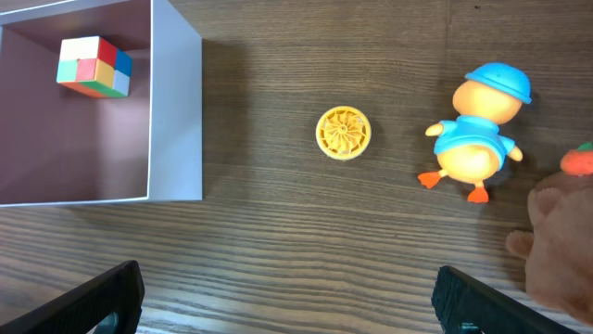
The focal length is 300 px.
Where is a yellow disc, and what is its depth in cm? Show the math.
Position in the image: (343, 131)
Endpoints: (316, 133), (370, 133)
Size in the image = 370 − 316 = 54 px
Physical size ≈ 5.0 cm
Distance from the camera = focal length × physical size ÷ size in the image = 300 × 5.0 ÷ 54 = 27.8 cm
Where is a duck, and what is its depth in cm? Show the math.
Position in the image: (473, 149)
Endpoints: (450, 177), (524, 74)
Size in the image = √((524 − 450)² + (177 − 74)²) = 127 px
Physical size ≈ 10.0 cm
Distance from the camera = focal length × physical size ÷ size in the image = 300 × 10.0 ÷ 127 = 23.6 cm
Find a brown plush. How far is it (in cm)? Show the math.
Position in the image: (554, 249)
Endpoints: (549, 177), (549, 306)
Size in the image = 306 − 177 = 129 px
Physical size ≈ 10.2 cm
Distance from the camera = focal length × physical size ÷ size in the image = 300 × 10.2 ÷ 129 = 23.7 cm
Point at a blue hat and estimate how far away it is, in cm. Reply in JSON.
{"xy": [498, 75], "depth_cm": 24.1}
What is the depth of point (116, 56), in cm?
33.5
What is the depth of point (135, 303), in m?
0.090
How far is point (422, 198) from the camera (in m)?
0.287
